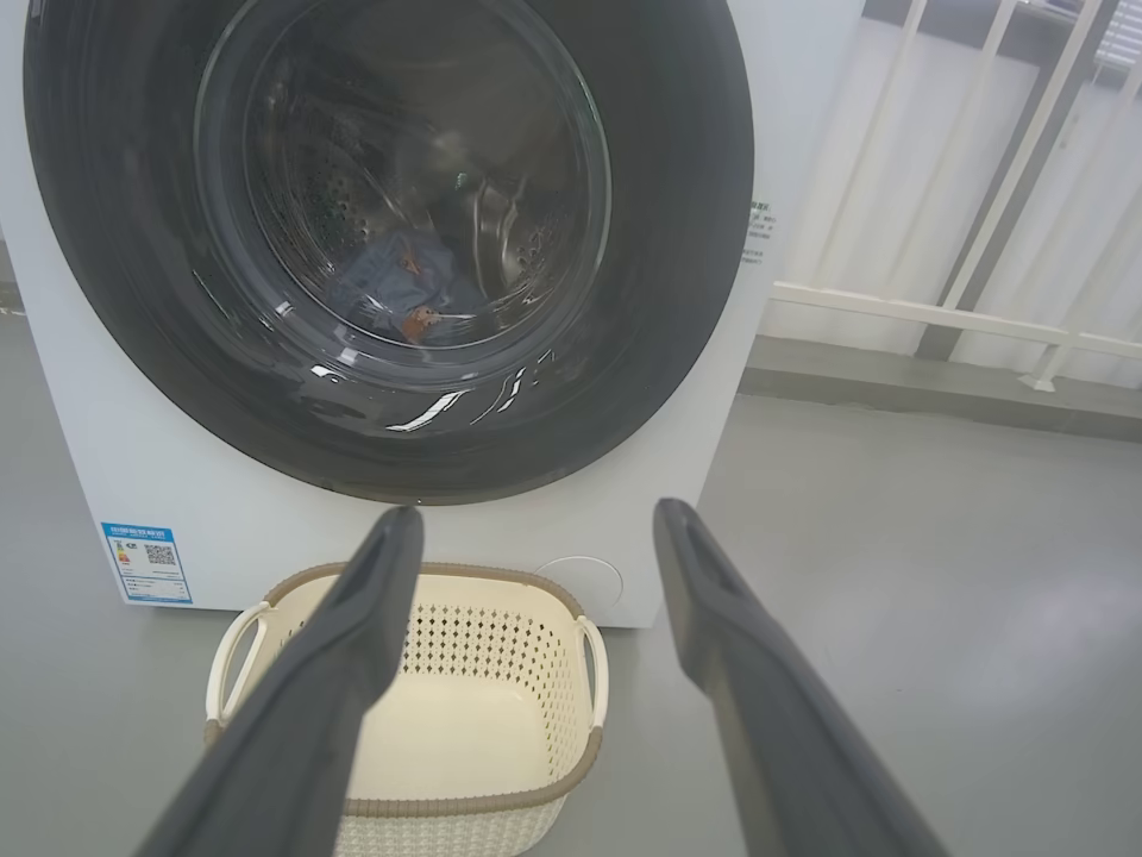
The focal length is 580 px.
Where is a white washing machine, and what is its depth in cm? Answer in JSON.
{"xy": [551, 212], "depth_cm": 45.0}
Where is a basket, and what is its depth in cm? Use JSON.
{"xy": [483, 724], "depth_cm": 56.9}
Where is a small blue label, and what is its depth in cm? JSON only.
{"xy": [144, 551], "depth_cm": 56.4}
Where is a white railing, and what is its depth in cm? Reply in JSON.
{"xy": [1059, 289], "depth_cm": 135.9}
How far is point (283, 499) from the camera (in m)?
0.538
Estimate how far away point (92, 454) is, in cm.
50.0
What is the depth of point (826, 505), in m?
0.986
